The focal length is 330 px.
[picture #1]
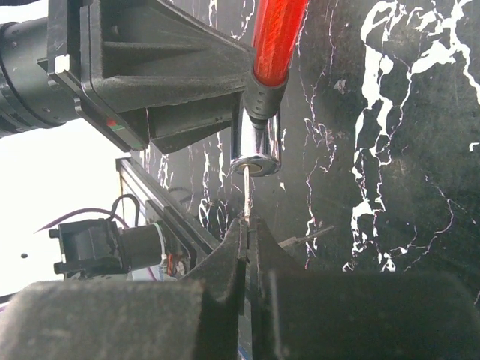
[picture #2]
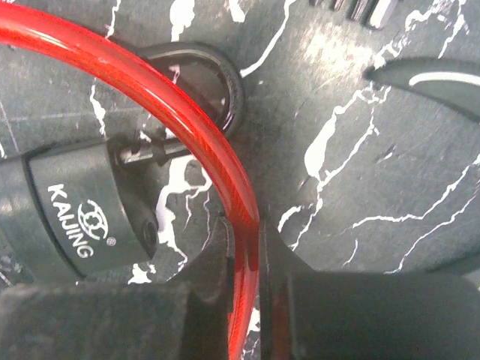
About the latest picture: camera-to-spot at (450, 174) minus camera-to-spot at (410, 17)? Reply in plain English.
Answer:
by 2.3 cm
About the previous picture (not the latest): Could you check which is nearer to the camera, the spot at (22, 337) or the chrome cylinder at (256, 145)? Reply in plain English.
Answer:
Going with the spot at (22, 337).
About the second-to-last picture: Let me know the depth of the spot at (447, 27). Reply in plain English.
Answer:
13.4 cm or so.
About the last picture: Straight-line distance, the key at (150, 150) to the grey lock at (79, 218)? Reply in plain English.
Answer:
They're about 3.7 cm apart.
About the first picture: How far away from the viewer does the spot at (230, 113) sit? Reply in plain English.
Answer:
18.4 cm or so.
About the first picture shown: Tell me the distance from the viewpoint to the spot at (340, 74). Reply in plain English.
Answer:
18.5 cm, roughly.
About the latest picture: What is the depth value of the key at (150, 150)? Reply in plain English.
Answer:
12.8 cm from the camera.
